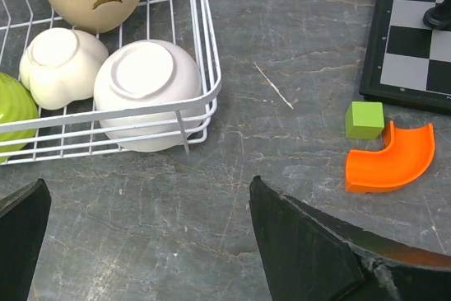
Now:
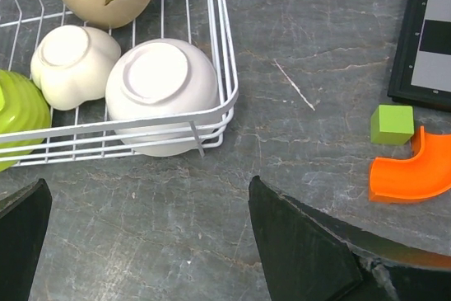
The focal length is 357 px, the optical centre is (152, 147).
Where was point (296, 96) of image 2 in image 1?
[276, 96]
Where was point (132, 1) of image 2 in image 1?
[119, 6]
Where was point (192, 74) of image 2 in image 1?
[177, 70]
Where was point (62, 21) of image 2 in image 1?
[51, 26]
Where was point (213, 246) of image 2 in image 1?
[199, 238]
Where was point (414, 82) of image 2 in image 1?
[383, 81]
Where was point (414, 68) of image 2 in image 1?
[382, 69]
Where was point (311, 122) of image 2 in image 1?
[290, 120]
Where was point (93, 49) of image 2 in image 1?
[81, 50]
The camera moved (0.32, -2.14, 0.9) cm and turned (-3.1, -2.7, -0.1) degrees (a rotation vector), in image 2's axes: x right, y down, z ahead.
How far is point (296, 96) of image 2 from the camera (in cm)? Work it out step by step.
Same point in image 1: (276, 96)
Lens distortion: small
Without the rotation = (276, 96) rotated by (3.1, 2.7, 0.1) degrees = (297, 75)
Parallax in y = 75 - 96 = -21 px
Pixels from centre = 75 - 147 = -72 px
Depth = (focal length * move down - pixels from centre * move ahead) / parallax = (357 * (-2.14) - (-72) * 0.9) / (-21) = (-763.98 - (-64.8)) / (-21) = -699.18 / (-21) = 33.3 cm
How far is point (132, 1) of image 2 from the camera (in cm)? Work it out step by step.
Same point in image 1: (119, 6)
Lens distortion: small
Without the rotation = (119, 6) rotated by (3.1, 2.7, 0.1) degrees = (136, -16)
Parallax in y = -16 - 1 = -17 px
Pixels from centre = -16 - 147 = -163 px
Depth = (focal length * move down - pixels from centre * move ahead) / parallax = (357 * (-2.14) - (-163) * 0.9) / (-17) = (-763.98 - (-146.7)) / (-17) = -617.28 / (-17) = 36.3 cm
